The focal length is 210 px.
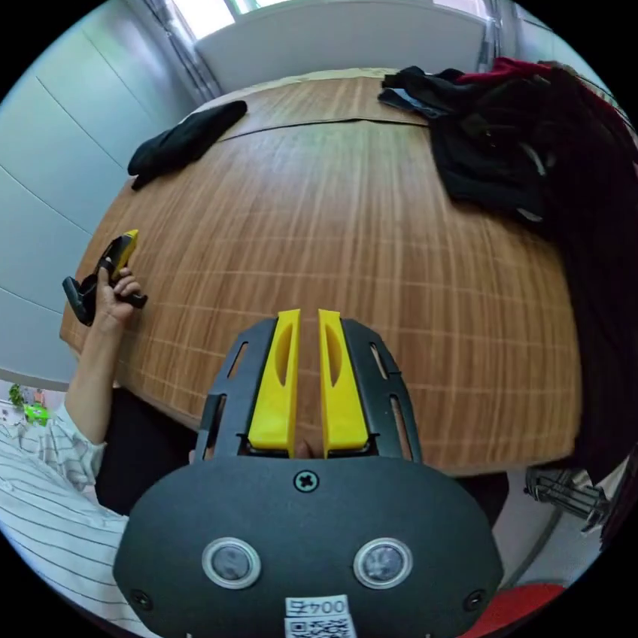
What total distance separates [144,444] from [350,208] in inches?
23.49

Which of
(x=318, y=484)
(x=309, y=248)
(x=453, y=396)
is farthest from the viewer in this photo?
(x=309, y=248)

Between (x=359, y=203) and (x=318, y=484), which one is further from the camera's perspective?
(x=359, y=203)

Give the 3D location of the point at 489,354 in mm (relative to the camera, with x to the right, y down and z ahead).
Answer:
(245, 50, 241)

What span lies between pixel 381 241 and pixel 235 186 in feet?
1.27

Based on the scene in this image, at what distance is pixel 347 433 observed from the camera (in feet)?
0.21

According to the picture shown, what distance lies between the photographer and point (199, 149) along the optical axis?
55.3 centimetres

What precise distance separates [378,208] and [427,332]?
233 mm

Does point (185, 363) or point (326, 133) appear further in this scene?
point (326, 133)

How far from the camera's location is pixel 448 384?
241 millimetres

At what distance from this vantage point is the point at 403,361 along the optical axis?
0.860ft

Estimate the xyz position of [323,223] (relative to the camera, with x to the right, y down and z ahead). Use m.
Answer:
(0.009, -0.170, 0.352)

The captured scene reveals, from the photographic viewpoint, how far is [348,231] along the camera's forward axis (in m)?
0.34

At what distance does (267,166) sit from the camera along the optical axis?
17.31 inches

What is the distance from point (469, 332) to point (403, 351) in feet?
0.35

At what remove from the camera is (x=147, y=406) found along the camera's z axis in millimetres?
336

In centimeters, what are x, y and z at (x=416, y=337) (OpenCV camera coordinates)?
(13.3, 2.5, 26.9)

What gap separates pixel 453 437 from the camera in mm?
218

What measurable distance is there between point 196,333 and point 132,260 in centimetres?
39.5

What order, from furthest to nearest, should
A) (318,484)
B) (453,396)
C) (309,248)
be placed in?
(309,248), (453,396), (318,484)

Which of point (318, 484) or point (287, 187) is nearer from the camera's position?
point (318, 484)

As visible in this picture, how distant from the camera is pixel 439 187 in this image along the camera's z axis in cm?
33.9

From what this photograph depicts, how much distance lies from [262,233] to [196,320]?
7.89 inches
